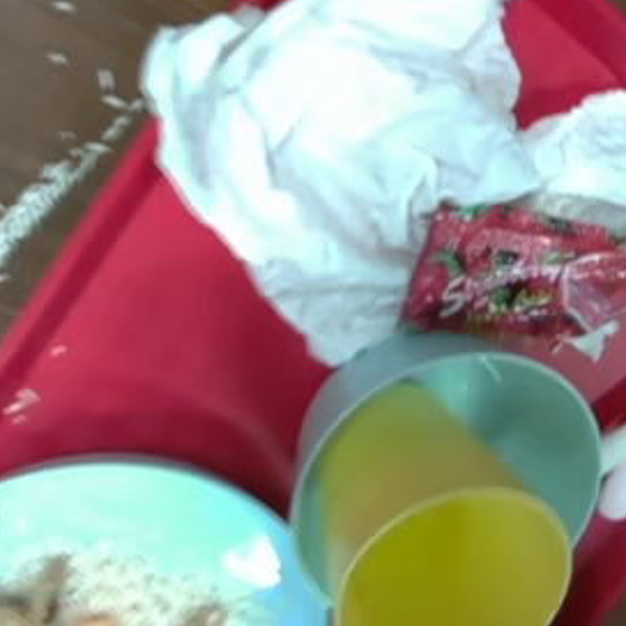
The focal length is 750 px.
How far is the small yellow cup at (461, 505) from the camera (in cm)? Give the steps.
Real size ~ 7.4 cm
Edge pixels: (321, 505), (546, 505)
Apparent size = 546 - 321 = 225 px
Distance = focal length * real size / apparent size = 750 * 7.4 / 225 = 24.7 cm
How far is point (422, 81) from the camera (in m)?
0.254
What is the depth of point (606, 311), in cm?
29.7
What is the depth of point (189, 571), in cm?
29.9
